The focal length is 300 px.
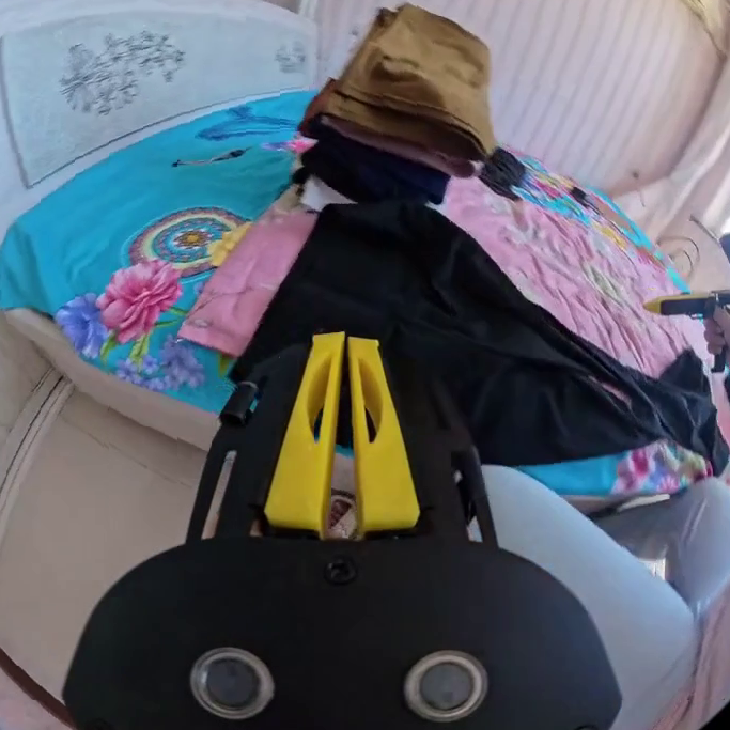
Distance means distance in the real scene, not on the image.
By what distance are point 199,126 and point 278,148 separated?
1.097ft

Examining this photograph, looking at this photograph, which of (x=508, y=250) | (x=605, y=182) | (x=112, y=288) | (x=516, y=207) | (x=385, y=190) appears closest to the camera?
(x=112, y=288)

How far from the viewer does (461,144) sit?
348mm

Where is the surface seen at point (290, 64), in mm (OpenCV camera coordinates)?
(-401, -1626, 1090)

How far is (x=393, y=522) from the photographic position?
0.211ft

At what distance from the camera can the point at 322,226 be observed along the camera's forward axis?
46.1 centimetres

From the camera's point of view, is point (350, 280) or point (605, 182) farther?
point (605, 182)

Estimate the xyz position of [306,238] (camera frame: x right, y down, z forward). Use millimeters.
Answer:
(-93, -198, 443)

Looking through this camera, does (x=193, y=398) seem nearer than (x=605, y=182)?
Yes

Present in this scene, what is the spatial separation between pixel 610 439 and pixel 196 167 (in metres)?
1.023

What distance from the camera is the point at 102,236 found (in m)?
0.371

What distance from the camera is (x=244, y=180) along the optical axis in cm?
56.5

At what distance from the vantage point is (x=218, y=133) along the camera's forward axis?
719 mm

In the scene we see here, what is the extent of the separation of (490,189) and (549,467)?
2.806 ft

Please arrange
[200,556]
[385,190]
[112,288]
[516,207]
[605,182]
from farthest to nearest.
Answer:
[605,182] → [516,207] → [385,190] → [112,288] → [200,556]

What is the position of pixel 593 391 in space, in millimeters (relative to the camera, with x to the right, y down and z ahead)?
(374, 52, 414)

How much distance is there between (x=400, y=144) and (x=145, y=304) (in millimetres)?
448

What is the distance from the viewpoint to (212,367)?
342 mm

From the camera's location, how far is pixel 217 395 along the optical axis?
1.145 feet

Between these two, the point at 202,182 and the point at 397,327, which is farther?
the point at 202,182

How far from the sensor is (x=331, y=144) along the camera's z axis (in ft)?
1.306

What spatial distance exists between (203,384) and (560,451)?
49.0 centimetres

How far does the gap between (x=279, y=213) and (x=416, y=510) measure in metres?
0.538
